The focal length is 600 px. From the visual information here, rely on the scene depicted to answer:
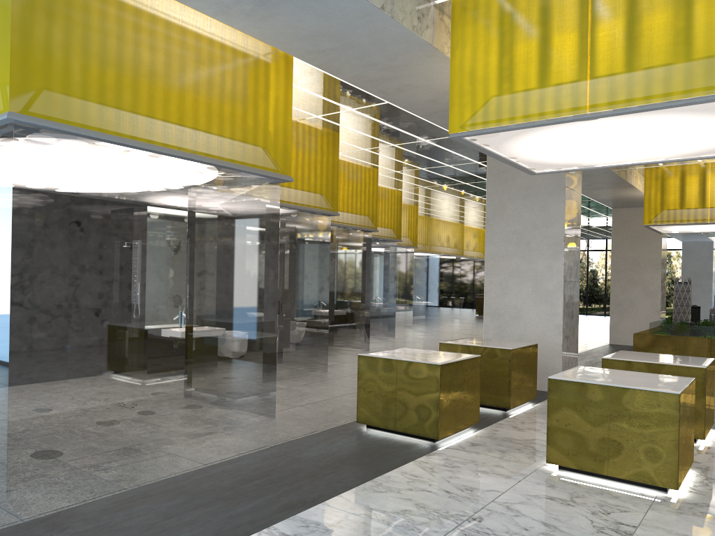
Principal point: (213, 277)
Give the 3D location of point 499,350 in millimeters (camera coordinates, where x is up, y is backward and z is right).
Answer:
(-1289, -10525, 5062)

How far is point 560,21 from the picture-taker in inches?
265

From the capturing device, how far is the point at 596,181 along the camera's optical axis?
57.4 ft

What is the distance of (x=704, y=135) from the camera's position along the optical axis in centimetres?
727

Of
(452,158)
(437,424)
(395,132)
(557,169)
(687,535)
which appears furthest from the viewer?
(452,158)

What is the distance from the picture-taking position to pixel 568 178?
499 inches

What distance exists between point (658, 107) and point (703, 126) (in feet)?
4.31

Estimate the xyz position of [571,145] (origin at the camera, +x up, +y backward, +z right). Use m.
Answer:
(1.76, -7.95, 4.79)

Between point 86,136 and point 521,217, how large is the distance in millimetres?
10406

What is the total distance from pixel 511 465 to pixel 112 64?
6.95m

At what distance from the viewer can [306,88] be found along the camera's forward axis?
11343 millimetres

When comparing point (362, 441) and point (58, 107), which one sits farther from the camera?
point (362, 441)

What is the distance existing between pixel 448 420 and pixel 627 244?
19.9 meters

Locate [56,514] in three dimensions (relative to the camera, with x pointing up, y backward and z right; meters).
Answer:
(-2.24, -5.62, -1.48)

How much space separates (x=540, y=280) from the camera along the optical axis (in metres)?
12.9

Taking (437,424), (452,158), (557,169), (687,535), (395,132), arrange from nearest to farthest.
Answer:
(687,535), (437,424), (557,169), (395,132), (452,158)

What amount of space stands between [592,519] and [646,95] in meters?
4.34

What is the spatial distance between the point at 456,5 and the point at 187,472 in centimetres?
668

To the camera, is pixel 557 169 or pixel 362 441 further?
pixel 557 169

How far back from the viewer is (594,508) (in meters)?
6.11

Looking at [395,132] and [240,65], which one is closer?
[240,65]

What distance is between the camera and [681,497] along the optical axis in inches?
256

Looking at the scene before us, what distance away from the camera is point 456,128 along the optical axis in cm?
752
